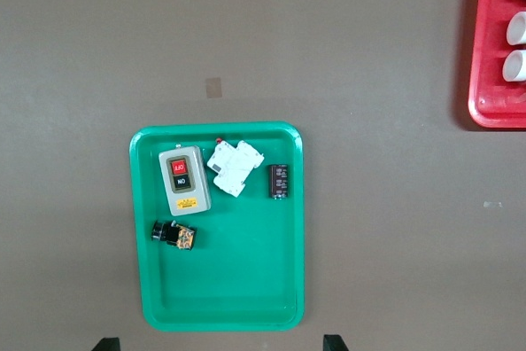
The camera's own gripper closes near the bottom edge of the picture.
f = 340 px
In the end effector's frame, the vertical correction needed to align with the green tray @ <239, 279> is 8.4cm down.
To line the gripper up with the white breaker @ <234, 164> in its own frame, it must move 10.3cm up.
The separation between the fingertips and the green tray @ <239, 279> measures 41.1cm.
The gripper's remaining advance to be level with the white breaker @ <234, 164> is 35.4cm.
